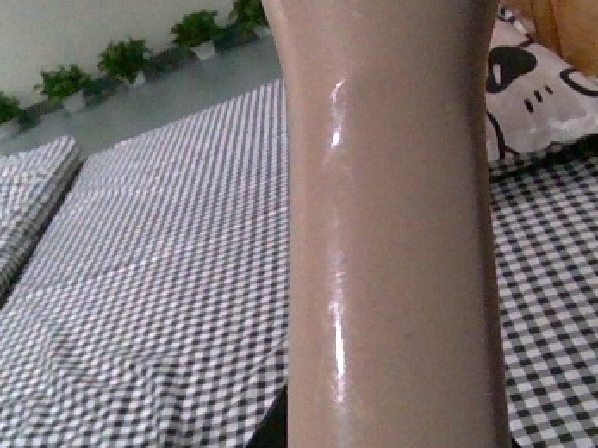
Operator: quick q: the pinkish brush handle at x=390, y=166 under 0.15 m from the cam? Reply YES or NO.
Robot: YES.
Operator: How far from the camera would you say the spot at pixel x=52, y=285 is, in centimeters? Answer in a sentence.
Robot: From where the picture was taken, the spot at pixel x=52, y=285 is about 125.3 cm away.
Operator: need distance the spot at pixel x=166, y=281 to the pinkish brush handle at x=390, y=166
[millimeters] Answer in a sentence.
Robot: Taking depth into account, the spot at pixel x=166, y=281 and the pinkish brush handle at x=390, y=166 are 1047 mm apart.
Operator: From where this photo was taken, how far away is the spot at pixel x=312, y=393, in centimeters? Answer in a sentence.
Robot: The spot at pixel x=312, y=393 has a depth from the camera of 7.3 cm.
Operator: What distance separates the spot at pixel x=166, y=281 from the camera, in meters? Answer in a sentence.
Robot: The depth of the spot at pixel x=166, y=281 is 1.096 m.
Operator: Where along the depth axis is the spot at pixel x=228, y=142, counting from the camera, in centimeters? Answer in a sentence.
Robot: The spot at pixel x=228, y=142 is at a depth of 158.4 cm.
